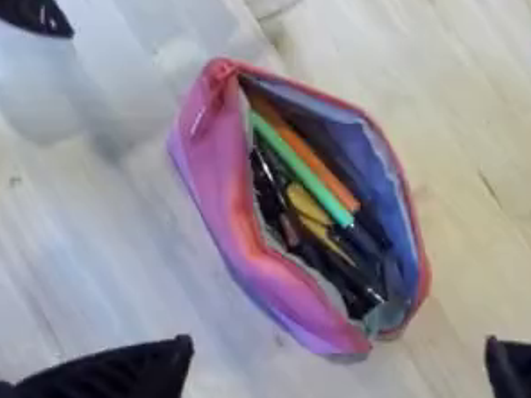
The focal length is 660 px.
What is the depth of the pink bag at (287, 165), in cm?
42.7
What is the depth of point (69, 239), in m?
0.46
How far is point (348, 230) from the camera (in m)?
0.45
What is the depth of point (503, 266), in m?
0.52
